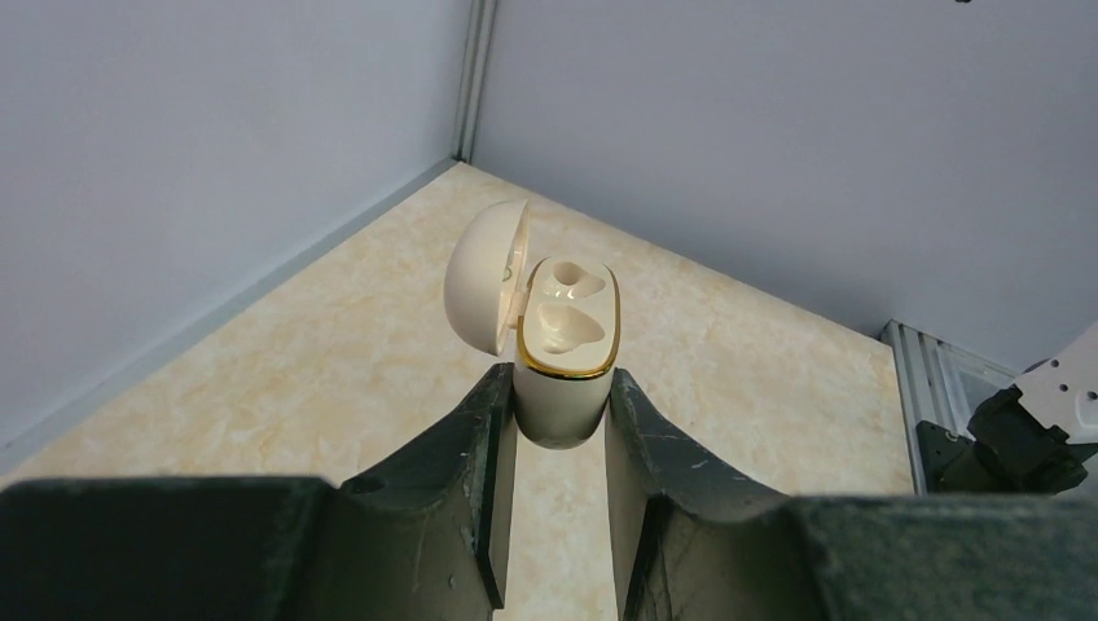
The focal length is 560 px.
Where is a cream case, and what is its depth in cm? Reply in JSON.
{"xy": [562, 311], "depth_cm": 12.6}
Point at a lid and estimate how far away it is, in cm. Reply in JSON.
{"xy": [486, 265], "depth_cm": 11.6}
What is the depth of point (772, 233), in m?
0.841
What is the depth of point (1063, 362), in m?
0.482
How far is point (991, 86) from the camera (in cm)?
65.0
